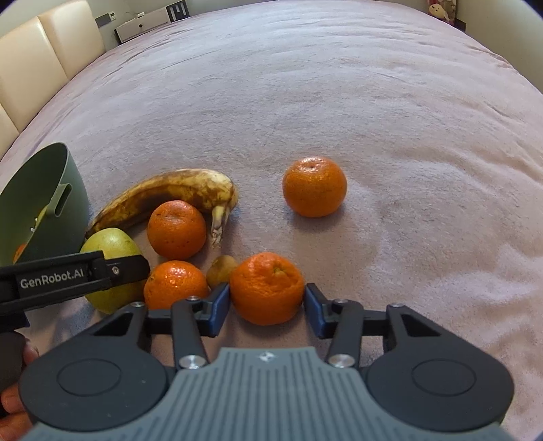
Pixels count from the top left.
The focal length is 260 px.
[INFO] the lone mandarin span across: 0.048 meters
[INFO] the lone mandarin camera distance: 0.173 meters
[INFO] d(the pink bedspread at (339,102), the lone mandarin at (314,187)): 0.172 meters
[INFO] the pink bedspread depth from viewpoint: 0.276 meters
